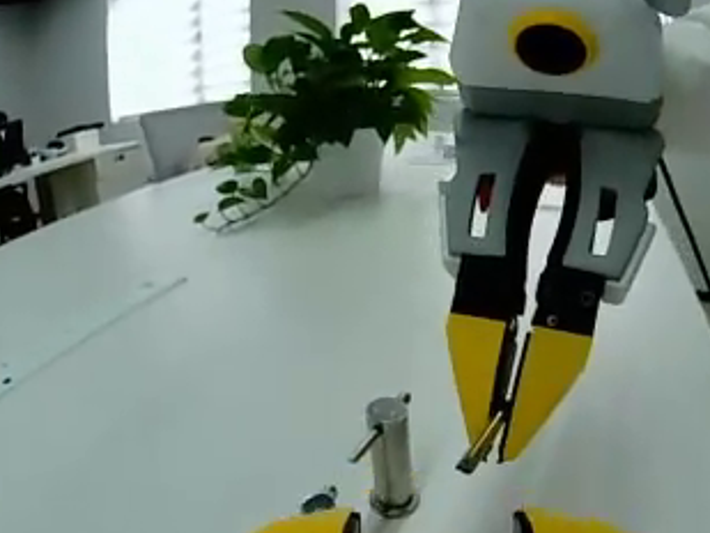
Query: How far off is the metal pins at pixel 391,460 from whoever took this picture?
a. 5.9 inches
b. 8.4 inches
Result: b
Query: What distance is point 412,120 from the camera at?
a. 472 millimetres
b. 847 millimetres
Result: b
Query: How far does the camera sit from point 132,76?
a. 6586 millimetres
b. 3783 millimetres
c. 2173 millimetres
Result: b
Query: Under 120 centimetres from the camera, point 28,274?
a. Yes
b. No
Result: a
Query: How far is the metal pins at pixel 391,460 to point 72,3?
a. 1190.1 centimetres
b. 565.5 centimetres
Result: b
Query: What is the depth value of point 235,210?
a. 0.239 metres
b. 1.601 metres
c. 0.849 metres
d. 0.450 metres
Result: c
